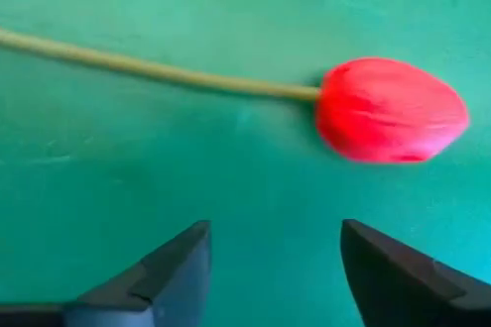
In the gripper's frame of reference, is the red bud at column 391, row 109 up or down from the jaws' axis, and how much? Up by 3.8 cm.
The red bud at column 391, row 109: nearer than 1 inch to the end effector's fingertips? No.
